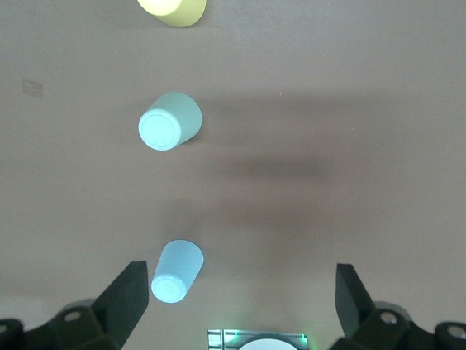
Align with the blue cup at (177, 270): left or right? Left, no doubt.
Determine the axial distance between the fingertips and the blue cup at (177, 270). Approximately 12.7 inches.
